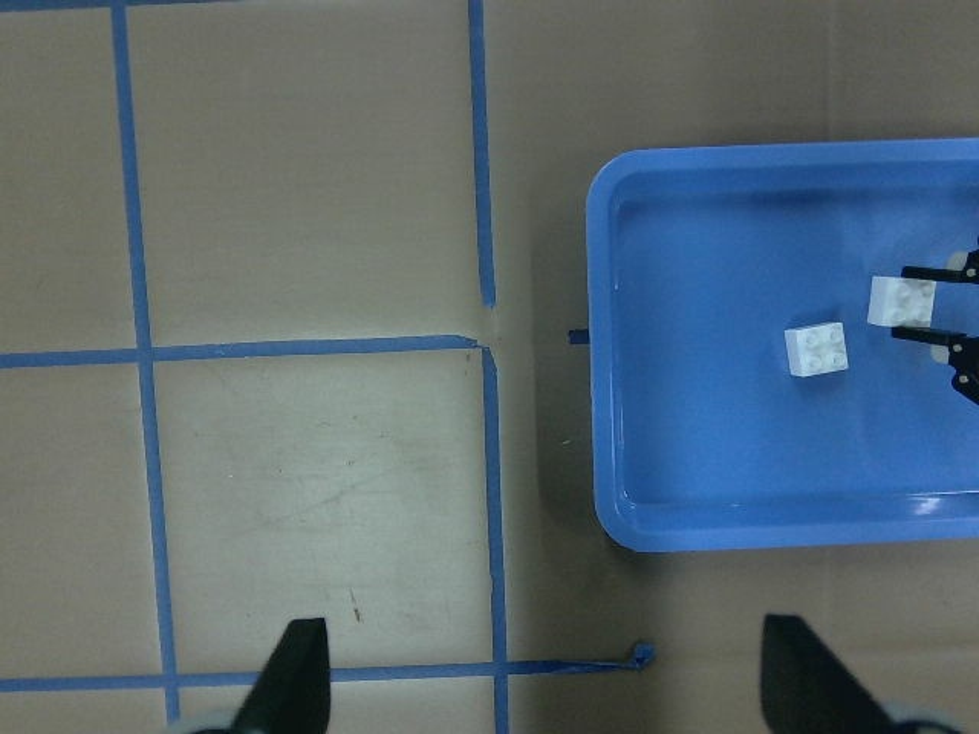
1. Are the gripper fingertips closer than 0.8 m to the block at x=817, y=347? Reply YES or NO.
YES.
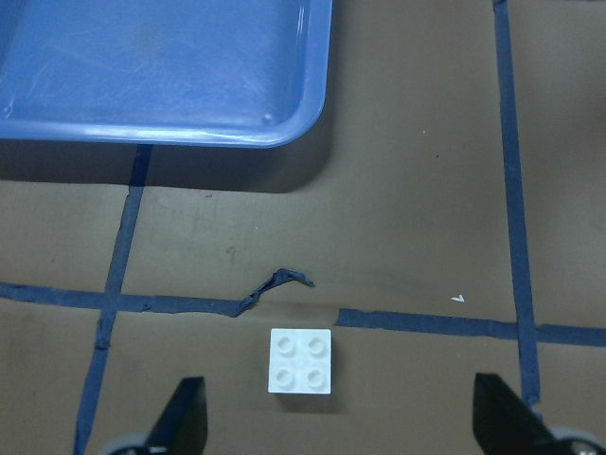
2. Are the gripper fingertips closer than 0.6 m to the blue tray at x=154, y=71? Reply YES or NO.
YES.
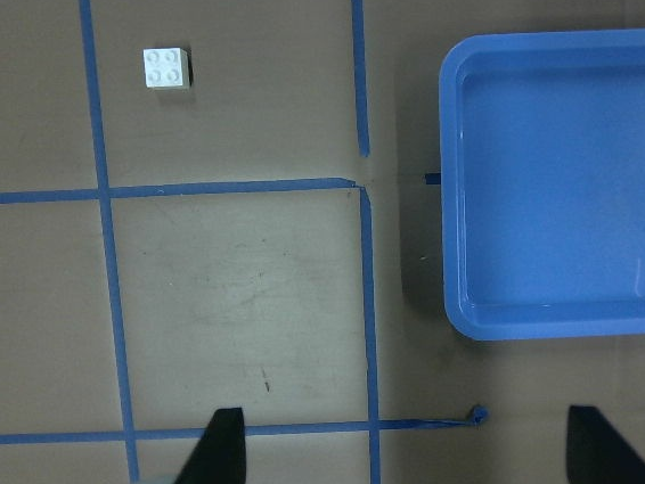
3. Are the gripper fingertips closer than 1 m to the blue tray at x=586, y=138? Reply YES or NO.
YES.
